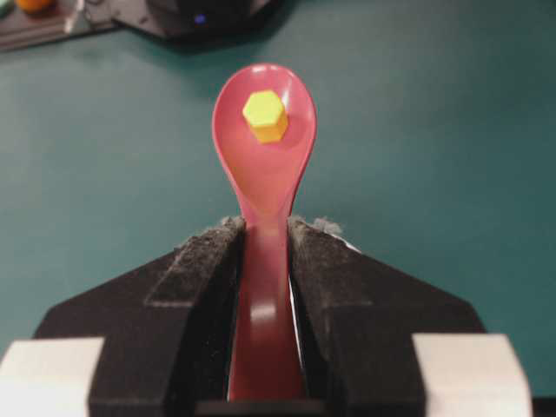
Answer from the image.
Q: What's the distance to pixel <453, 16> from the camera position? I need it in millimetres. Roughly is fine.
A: 565 mm
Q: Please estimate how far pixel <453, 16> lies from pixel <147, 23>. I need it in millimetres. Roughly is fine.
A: 309 mm
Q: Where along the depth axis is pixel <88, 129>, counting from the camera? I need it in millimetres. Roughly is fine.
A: 536 mm
